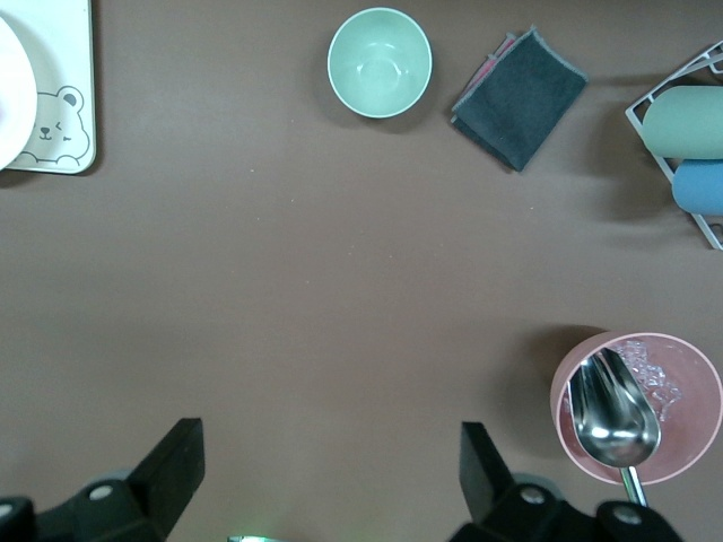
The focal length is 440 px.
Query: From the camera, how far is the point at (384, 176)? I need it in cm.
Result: 57.4 centimeters.
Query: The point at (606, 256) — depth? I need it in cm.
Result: 58.2 centimeters.
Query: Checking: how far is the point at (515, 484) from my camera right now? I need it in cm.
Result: 11.3 centimeters.
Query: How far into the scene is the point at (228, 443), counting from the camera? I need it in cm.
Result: 64.3 centimeters.
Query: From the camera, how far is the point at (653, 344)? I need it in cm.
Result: 56.4 centimeters.
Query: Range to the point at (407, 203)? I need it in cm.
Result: 57.9 centimeters.
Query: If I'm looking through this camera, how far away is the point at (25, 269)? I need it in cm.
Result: 60.7 centimeters.
